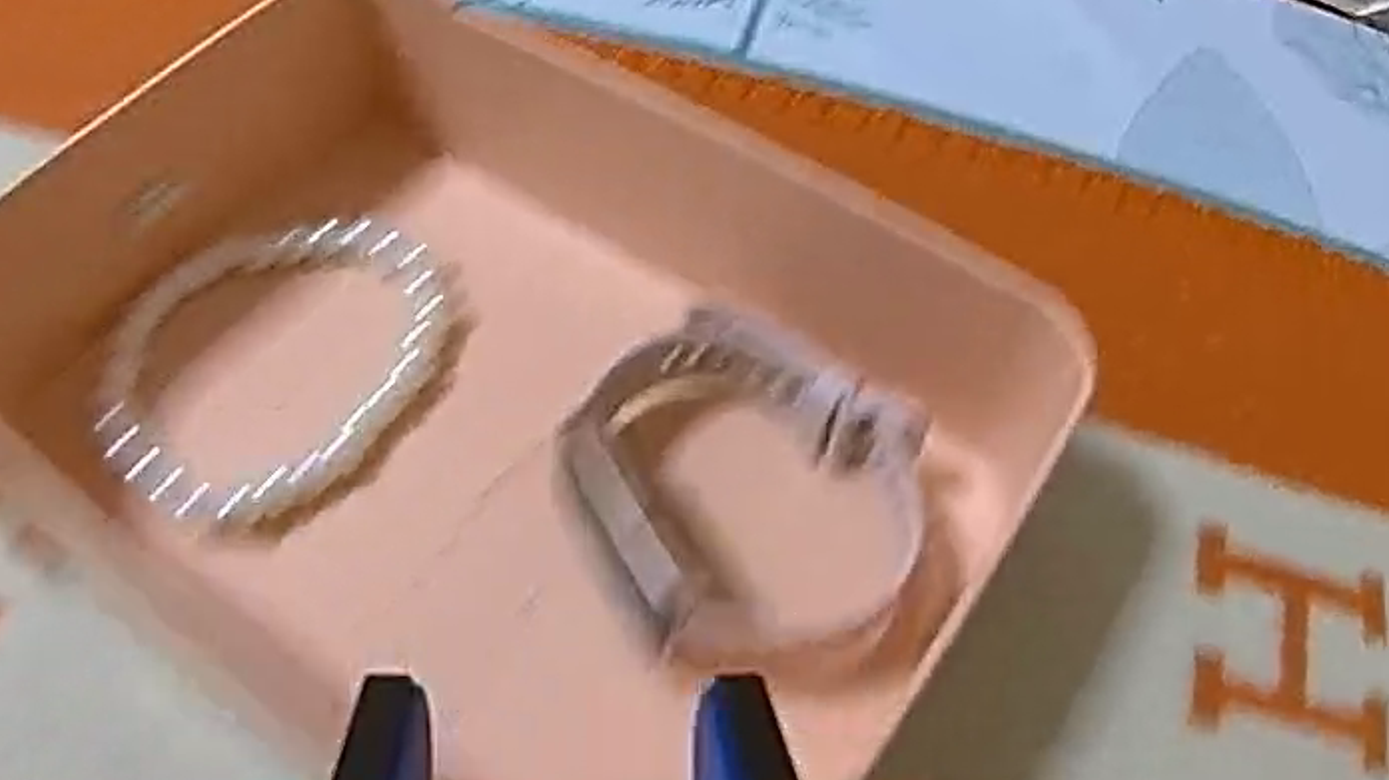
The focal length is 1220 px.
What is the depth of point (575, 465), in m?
0.205
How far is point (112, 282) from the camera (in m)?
0.234
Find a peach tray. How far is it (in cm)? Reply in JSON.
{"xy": [581, 202], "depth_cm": 25.4}
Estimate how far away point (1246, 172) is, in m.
0.281
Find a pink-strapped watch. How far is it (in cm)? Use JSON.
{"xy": [859, 427], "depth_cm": 21.5}
